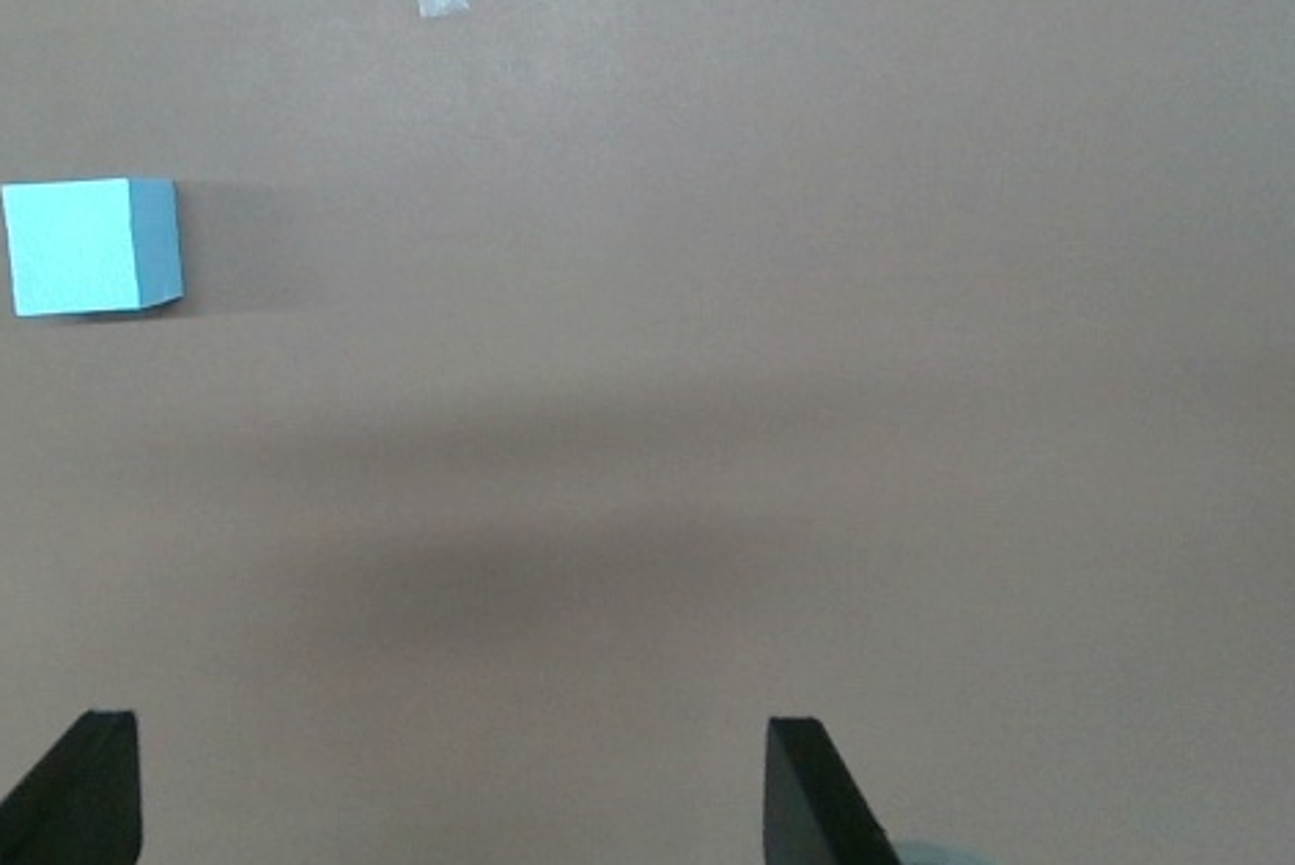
More than 0.03 m wide: is that true of the blue block?
(A) Yes (B) No
Answer: (A) Yes
Please report the distance between the lens and the blue block.
(A) 0.702 m (B) 0.484 m (C) 0.334 m
Answer: (B) 0.484 m
